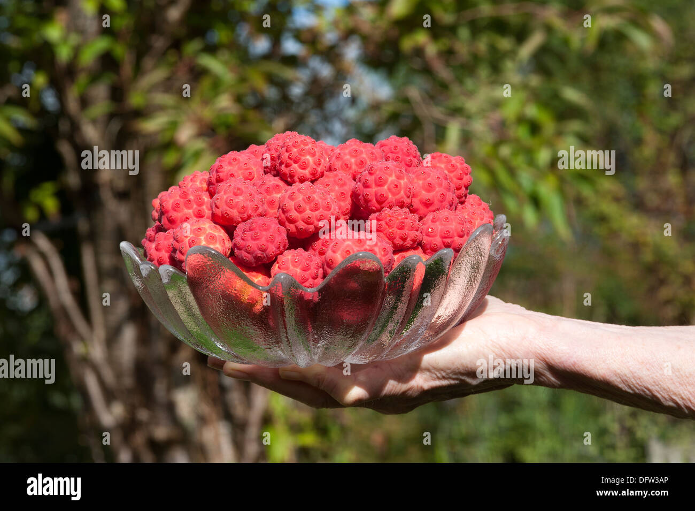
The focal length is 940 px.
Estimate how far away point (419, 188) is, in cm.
53.8
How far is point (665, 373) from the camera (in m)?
0.585
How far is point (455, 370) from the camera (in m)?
0.605
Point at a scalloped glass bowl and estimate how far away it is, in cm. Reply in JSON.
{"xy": [320, 309], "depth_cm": 50.9}
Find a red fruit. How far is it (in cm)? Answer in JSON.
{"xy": [356, 246], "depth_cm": 50.1}
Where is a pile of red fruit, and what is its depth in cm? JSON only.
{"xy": [312, 195], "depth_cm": 51.1}
